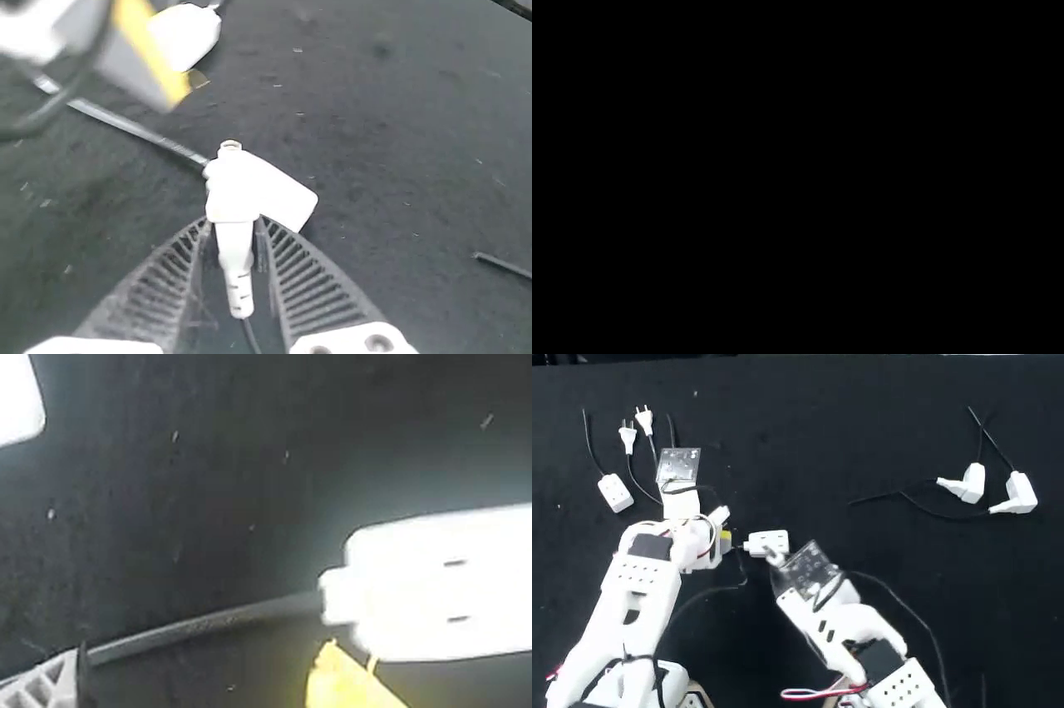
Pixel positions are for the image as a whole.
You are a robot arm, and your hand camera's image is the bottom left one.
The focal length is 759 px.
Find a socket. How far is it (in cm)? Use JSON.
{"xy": [477, 580], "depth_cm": 16.2}
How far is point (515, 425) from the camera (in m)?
0.18
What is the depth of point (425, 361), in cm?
18.1
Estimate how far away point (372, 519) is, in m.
0.18
